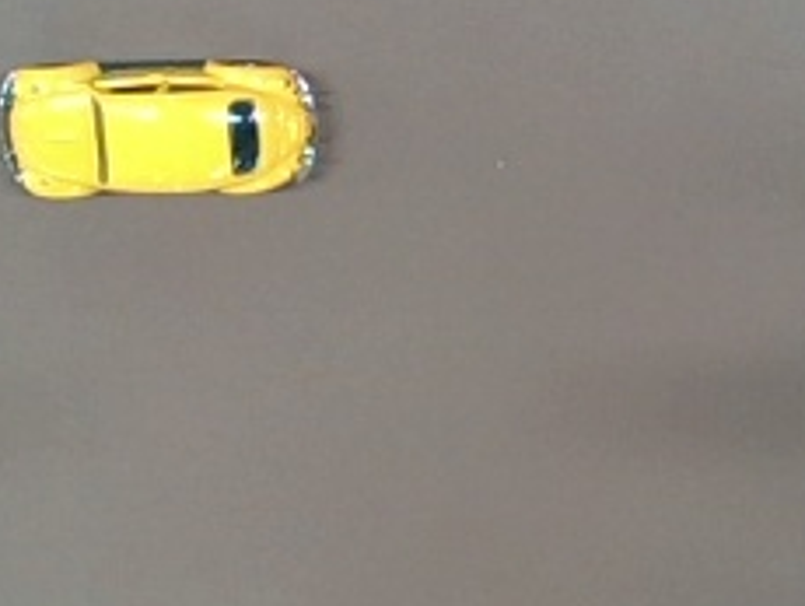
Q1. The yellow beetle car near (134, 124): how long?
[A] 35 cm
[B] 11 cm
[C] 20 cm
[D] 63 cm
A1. [B]

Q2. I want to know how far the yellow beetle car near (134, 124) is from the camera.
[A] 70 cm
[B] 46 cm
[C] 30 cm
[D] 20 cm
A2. [B]

